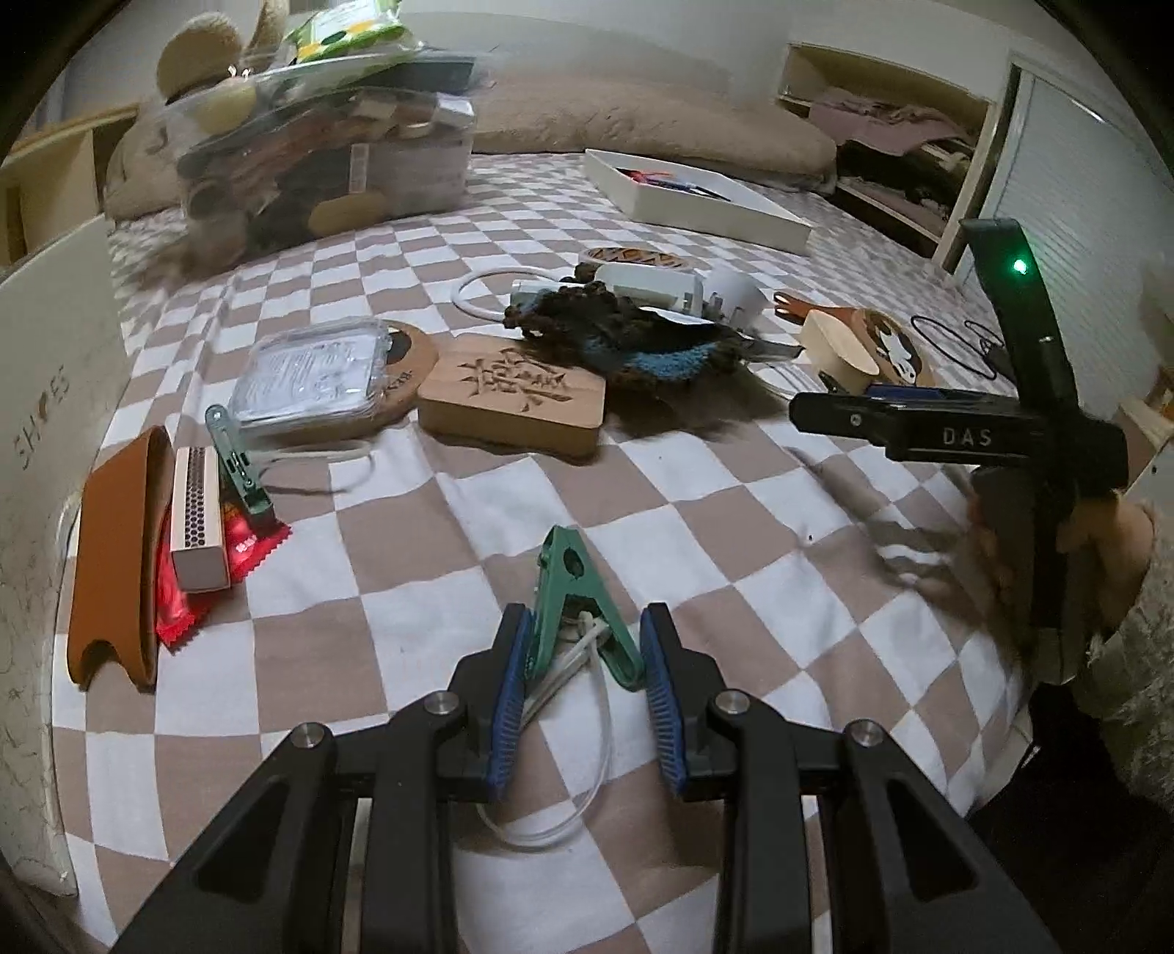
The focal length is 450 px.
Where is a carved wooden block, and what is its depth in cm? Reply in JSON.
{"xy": [514, 397], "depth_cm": 17.4}
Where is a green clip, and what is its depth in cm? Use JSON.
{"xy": [569, 588], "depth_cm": 12.4}
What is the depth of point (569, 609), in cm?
12.5
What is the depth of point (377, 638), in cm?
11.6
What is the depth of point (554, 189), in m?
0.512
